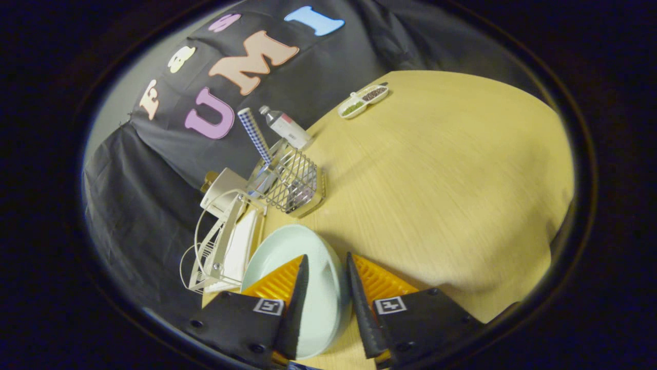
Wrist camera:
Which has the lower depth value, the spot at pixel (301,78) or the spot at pixel (285,139)?
Between the spot at pixel (301,78) and the spot at pixel (285,139), the lens is nearest to the spot at pixel (285,139).
Checking: how far is the spot at pixel (380,272) from my camera right now (millimeters)? No need to be exact.
From the viewpoint of this photo, the spot at pixel (380,272) is 104 millimeters away.
Which is farther from the spot the photo was taken from, the spot at pixel (356,96) or the spot at pixel (268,151)?
Given the spot at pixel (356,96) and the spot at pixel (268,151), the farther one from the lens is the spot at pixel (356,96).
Estimate the real-world distance between the spot at pixel (240,246) and the spot at pixel (285,139). Report lengths in millimeters. No need to be exact.
The spot at pixel (240,246) and the spot at pixel (285,139) sit about 295 millimeters from each other.
depth of the spot at pixel (355,266)
Report lengths in millimeters. No need to be exact.
The distance between the lens and the spot at pixel (355,266) is 116 millimeters.
Please report the distance between the lens and the spot at pixel (240,246). Report lengths in millimeters. No need to be exact.
Judging by eye, the spot at pixel (240,246) is 337 millimeters from the camera.
Tell me the distance between the spot at pixel (356,96) and the spot at pixel (355,266). Report lengths in millimeters. No need to be exact.
The vector from the spot at pixel (356,96) to the spot at pixel (355,266) has a length of 556 millimeters.
